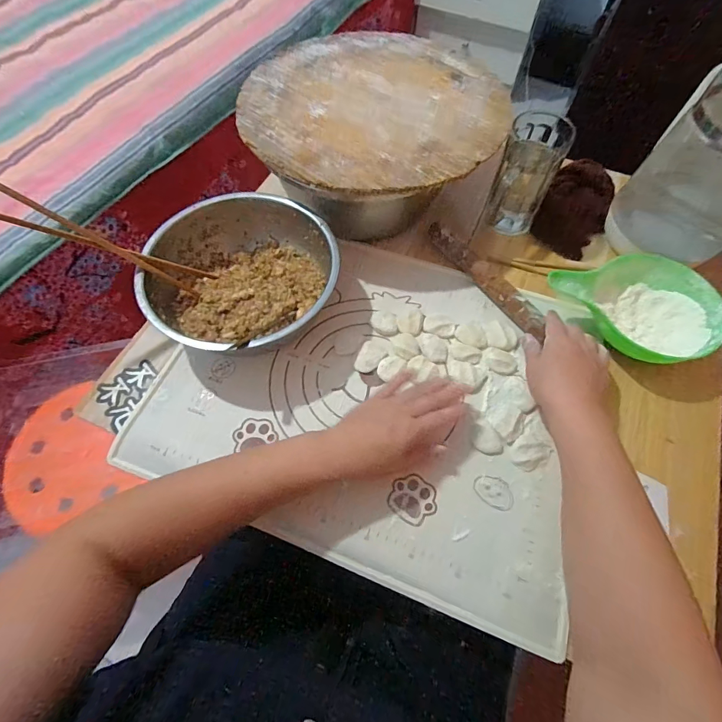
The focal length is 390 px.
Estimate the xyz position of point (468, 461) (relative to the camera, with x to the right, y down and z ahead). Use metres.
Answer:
(0.118, 0.111, 0.431)

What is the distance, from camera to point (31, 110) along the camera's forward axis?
0.78 meters

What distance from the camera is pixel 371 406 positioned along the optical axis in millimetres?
410

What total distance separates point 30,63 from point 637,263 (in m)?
1.21

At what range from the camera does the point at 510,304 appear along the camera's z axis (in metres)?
0.50

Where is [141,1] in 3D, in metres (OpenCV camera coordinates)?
(-0.538, -0.883, 0.964)

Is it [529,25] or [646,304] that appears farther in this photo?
[529,25]

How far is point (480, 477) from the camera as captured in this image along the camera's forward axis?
1.396ft

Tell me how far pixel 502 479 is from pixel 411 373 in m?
0.15

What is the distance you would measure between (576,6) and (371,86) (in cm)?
165.4

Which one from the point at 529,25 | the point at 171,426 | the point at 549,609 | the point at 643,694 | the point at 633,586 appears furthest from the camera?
the point at 529,25

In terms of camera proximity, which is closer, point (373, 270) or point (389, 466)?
point (389, 466)

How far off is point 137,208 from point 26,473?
1.745 ft

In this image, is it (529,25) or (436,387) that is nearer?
(436,387)

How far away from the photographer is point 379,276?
2.198 ft

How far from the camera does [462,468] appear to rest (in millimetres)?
428

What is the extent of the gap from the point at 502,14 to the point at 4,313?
170.1 centimetres

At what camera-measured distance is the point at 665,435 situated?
1.469ft

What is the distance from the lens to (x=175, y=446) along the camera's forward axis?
0.44 metres

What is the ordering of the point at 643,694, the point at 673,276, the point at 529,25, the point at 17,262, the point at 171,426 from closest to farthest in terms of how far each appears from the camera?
1. the point at 643,694
2. the point at 171,426
3. the point at 673,276
4. the point at 17,262
5. the point at 529,25

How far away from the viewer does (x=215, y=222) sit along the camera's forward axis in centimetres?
52.3

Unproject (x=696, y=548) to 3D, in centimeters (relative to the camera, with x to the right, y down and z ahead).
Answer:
(33.9, 18.9, 39.5)

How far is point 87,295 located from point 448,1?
1547mm
